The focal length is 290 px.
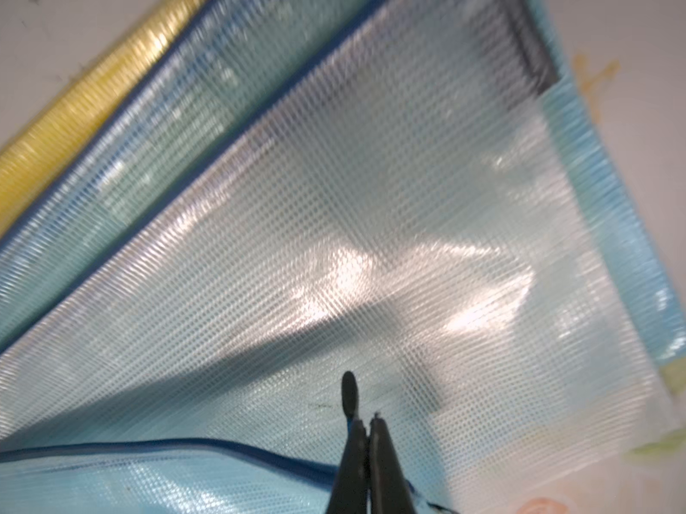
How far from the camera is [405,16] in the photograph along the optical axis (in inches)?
4.17

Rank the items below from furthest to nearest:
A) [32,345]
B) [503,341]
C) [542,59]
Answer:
[32,345] > [503,341] > [542,59]

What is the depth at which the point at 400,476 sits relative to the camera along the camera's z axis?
0.067 meters

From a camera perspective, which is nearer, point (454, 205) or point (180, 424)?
point (454, 205)

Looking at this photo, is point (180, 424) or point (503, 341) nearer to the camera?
point (503, 341)

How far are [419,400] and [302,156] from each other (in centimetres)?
12.6

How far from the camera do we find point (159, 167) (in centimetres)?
12.9

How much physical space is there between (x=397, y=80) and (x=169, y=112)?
9.3 centimetres

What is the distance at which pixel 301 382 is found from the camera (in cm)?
15.0

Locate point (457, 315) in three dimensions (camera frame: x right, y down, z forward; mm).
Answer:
(55, 26, 133)

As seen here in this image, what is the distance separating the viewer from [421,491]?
166 mm

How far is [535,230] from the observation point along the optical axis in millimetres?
121

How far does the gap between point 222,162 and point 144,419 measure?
5.56 inches

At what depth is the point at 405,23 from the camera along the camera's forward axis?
10.7 cm

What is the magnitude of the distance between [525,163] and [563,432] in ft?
0.457

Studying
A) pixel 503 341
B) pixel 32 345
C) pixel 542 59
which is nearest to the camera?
pixel 542 59

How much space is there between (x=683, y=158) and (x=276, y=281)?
0.601ft

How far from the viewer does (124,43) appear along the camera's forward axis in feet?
0.407

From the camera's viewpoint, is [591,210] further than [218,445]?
No

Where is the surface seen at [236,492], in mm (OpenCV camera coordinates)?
(-63, 133, 175)

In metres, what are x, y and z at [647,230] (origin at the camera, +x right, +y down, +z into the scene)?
(0.136, -0.011, 0.120)

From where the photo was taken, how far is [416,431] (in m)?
0.155

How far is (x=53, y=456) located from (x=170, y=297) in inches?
4.97
